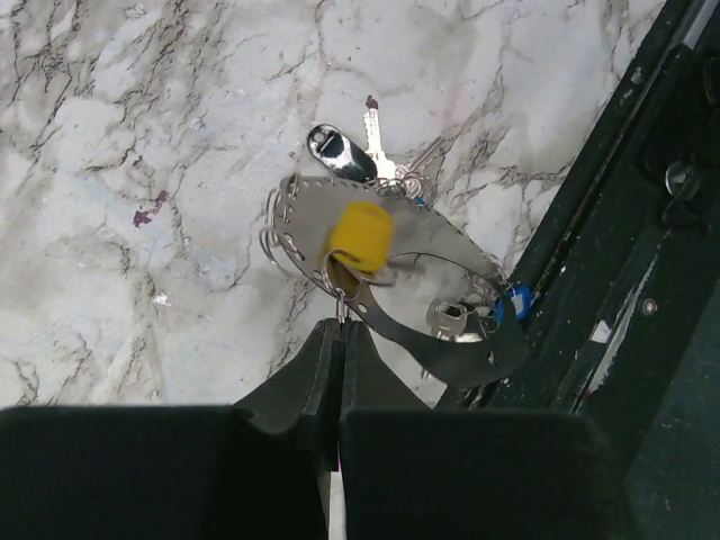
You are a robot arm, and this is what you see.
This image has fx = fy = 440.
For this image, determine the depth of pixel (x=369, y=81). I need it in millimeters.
275 mm
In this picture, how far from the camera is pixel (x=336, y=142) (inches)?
10.6 in
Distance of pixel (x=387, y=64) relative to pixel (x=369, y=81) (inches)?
0.7 in
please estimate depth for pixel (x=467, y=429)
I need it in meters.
0.033 m
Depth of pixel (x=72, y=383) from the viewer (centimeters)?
23.3 cm
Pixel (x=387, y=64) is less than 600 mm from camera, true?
yep
